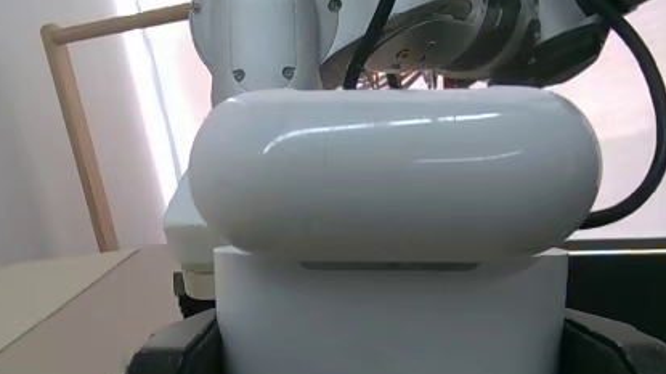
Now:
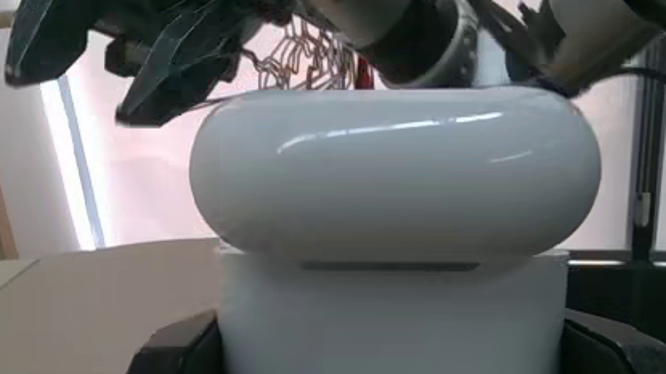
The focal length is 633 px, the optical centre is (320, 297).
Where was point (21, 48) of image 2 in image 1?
moved
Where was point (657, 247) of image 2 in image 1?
out of view
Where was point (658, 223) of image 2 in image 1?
out of view
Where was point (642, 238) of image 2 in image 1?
out of view
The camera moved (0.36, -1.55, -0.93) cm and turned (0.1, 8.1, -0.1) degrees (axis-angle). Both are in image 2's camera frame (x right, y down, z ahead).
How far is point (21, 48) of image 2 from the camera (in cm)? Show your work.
Match in image 1: it moved, so can't triangulate
Depth by eye ≈ 19.4 cm
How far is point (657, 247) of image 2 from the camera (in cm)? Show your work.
Match in image 1: out of view, so can't triangulate
Depth by eye ≈ 115.9 cm
